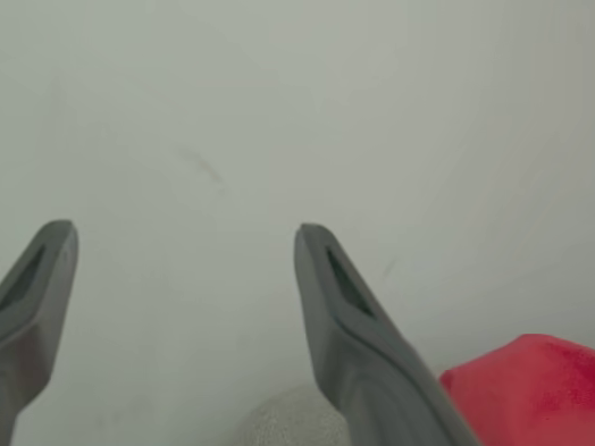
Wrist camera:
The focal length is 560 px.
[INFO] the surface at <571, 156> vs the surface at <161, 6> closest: The surface at <161, 6>.
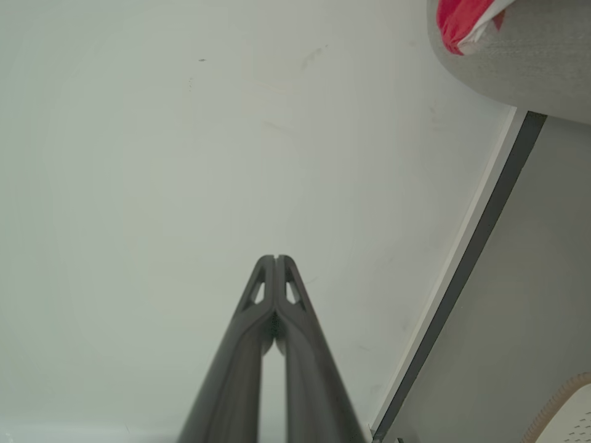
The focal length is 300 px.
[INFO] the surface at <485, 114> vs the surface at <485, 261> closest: The surface at <485, 114>.
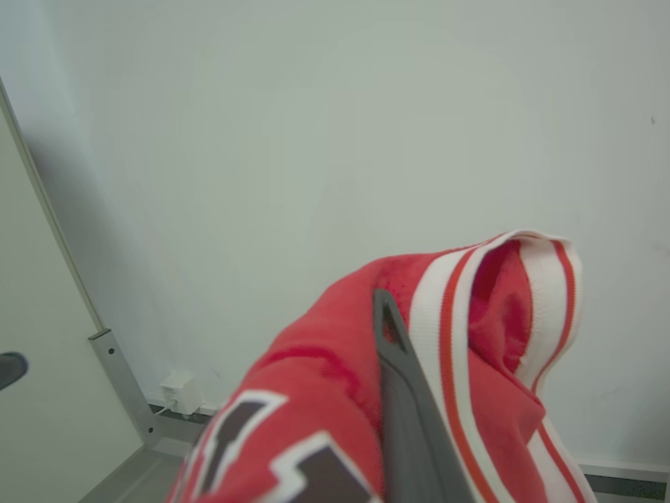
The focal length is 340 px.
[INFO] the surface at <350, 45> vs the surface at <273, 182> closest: The surface at <350, 45>.
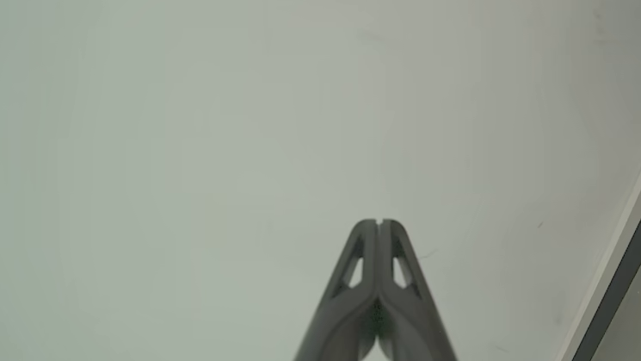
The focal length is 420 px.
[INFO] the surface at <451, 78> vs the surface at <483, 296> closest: The surface at <451, 78>.
